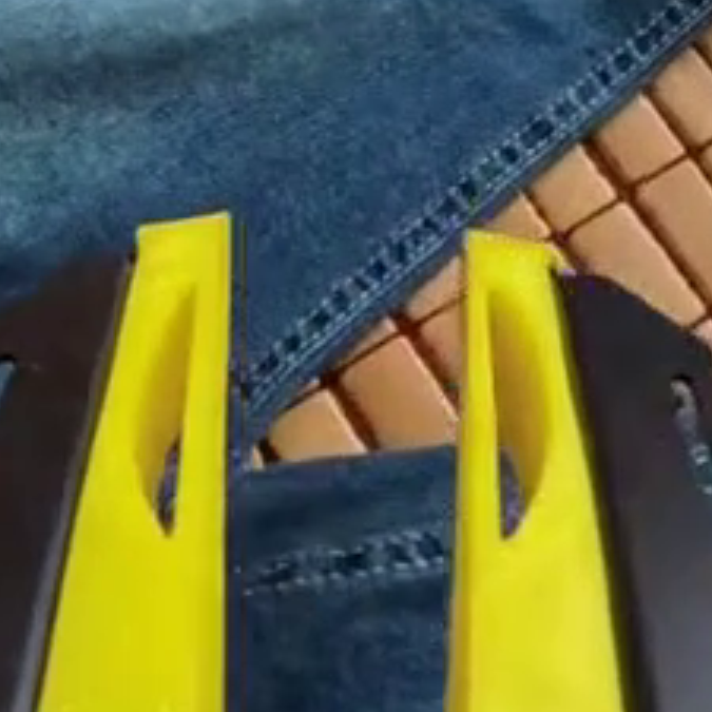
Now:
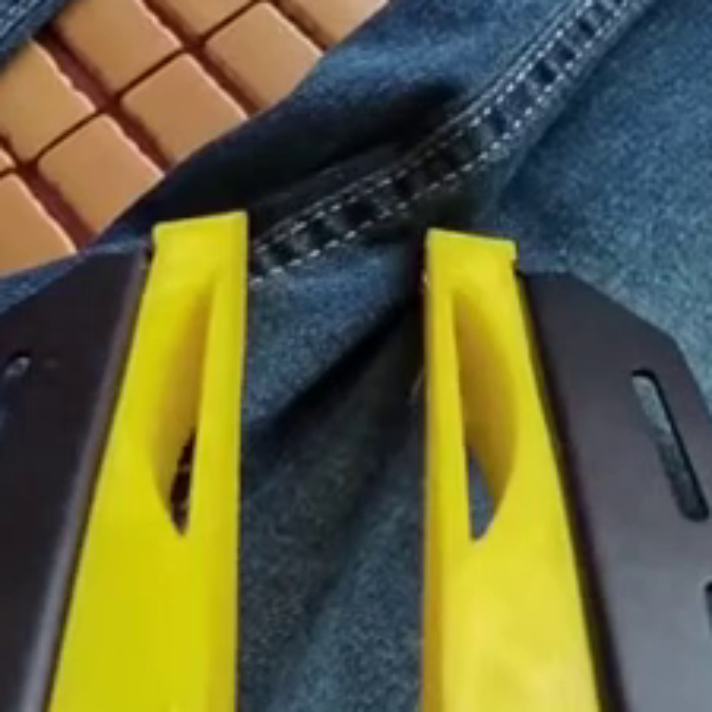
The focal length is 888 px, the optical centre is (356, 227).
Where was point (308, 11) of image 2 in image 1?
out of view
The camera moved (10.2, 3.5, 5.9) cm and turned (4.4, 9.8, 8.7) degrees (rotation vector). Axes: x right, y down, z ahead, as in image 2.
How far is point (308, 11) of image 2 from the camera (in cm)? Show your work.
Same point in image 1: out of view, so can't triangulate
Estimated depth ≈ 24.6 cm
